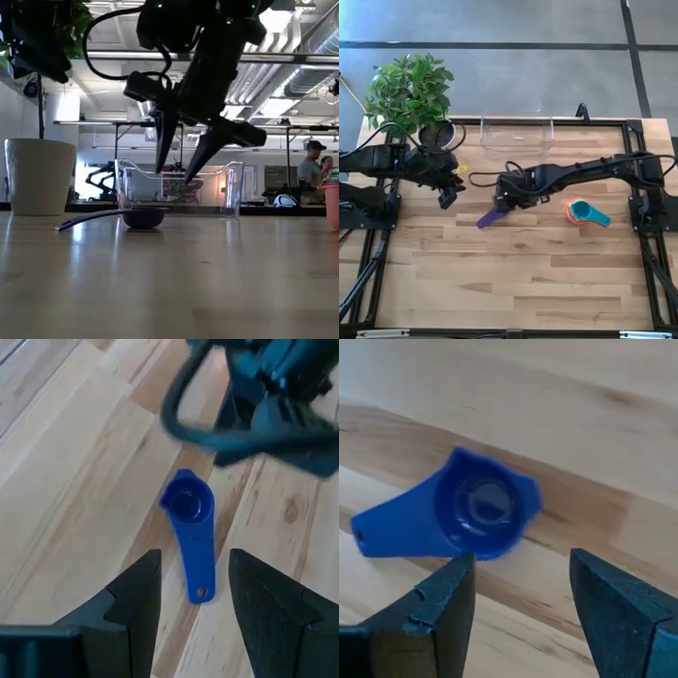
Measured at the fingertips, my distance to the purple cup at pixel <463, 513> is 73 millimetres.
